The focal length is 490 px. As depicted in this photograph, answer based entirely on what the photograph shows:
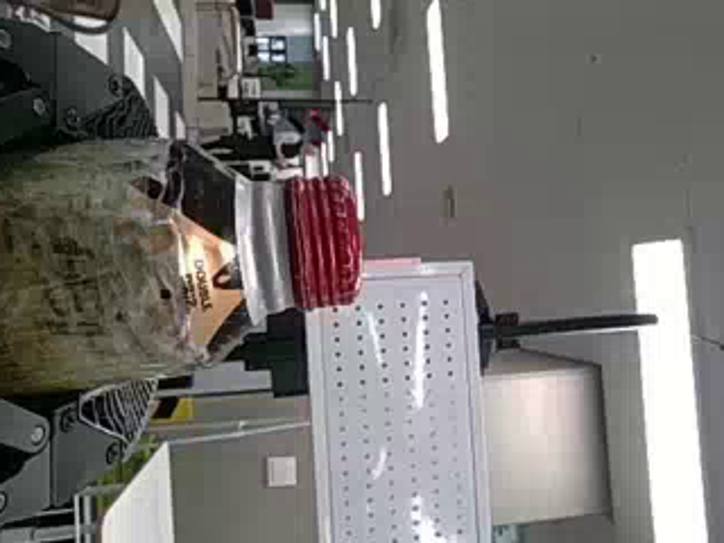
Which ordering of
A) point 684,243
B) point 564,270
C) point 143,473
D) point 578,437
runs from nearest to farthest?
point 143,473
point 684,243
point 578,437
point 564,270

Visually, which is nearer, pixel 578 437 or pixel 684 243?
pixel 684 243

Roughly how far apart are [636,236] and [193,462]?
2160mm

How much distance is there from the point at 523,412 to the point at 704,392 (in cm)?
73.0

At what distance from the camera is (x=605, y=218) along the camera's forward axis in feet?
7.71

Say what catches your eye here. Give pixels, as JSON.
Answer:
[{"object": "bottle", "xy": [64, 268]}, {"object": "ribbed red cap", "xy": [324, 240]}]

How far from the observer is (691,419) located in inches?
70.29

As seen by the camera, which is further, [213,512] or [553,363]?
[553,363]

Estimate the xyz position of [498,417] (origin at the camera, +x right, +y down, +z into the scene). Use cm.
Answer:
(63.1, 67.7, 230.1)

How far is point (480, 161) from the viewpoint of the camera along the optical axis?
3689 mm

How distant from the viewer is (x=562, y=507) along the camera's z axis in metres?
2.31

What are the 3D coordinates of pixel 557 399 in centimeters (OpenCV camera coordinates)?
(91.4, 60.0, 233.5)

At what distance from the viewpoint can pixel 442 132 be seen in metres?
4.30

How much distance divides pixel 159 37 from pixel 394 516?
18.903 feet

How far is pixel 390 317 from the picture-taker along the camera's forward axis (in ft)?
1.79

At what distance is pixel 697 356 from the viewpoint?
1.85 metres

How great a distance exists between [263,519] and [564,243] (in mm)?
2029

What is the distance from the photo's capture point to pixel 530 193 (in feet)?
9.88
